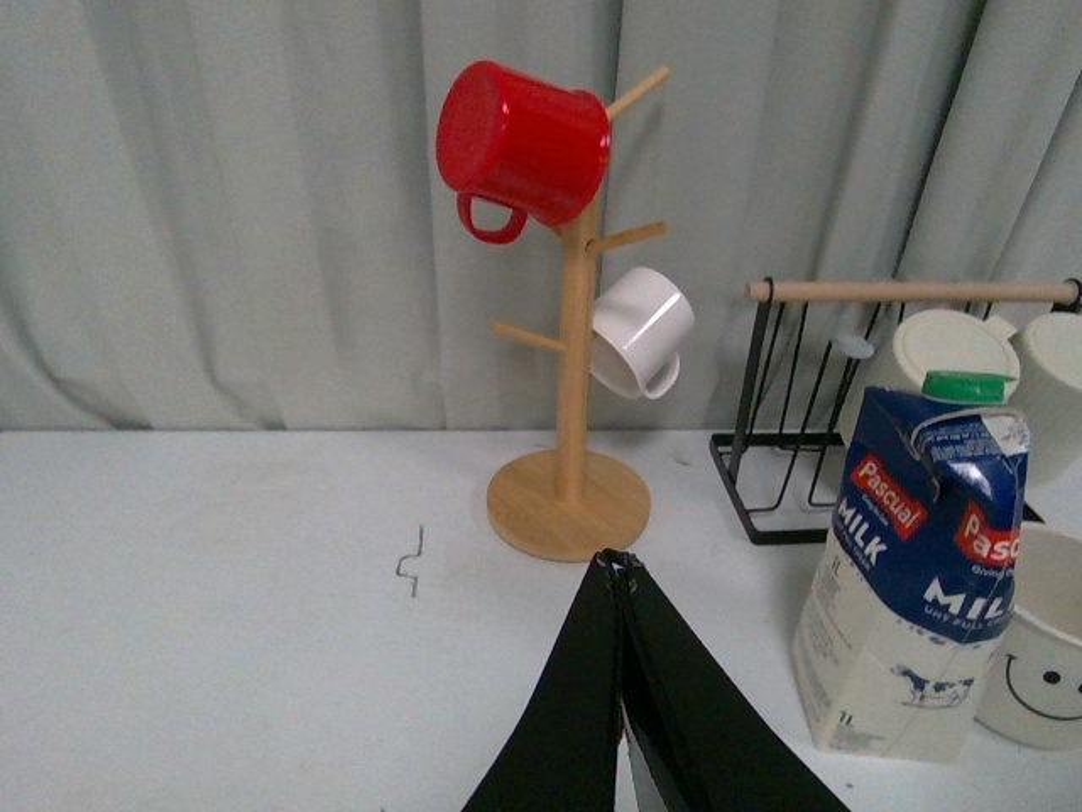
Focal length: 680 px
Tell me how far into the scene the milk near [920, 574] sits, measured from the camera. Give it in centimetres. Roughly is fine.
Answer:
29
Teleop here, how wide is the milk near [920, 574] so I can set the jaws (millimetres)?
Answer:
91
